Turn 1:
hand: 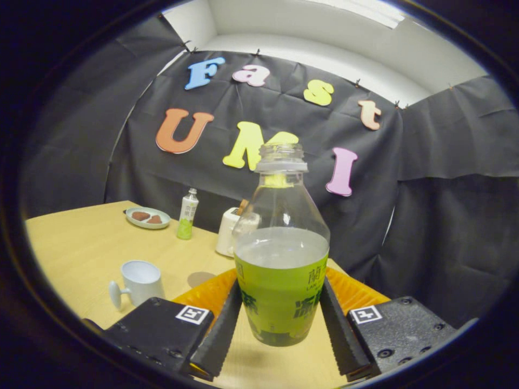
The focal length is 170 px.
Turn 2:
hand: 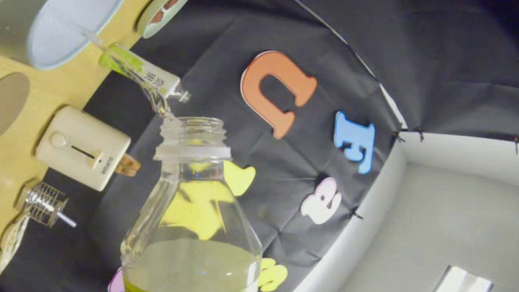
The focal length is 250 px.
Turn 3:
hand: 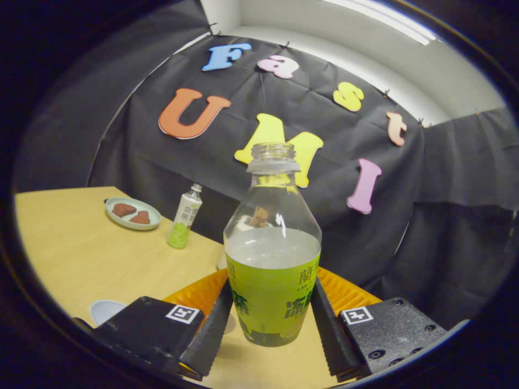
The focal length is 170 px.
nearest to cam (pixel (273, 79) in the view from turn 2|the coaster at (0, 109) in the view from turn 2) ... The coaster at (0, 109) in the view from turn 2.
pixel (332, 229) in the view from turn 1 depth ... 35.0 in.
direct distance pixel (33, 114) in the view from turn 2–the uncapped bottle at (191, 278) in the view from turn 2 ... 18.8 in.
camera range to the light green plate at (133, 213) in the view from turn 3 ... 19.8 in.
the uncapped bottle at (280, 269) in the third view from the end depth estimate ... 3.1 in.
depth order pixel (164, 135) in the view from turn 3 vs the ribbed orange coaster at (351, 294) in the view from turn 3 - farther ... Pixel (164, 135) in the view from turn 3.
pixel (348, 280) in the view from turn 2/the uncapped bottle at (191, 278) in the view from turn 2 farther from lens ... Pixel (348, 280) in the view from turn 2.
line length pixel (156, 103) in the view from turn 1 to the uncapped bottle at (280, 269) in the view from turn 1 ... 49.8 in.
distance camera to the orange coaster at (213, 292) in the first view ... 3.7 in.
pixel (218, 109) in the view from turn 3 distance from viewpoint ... 27.9 in.
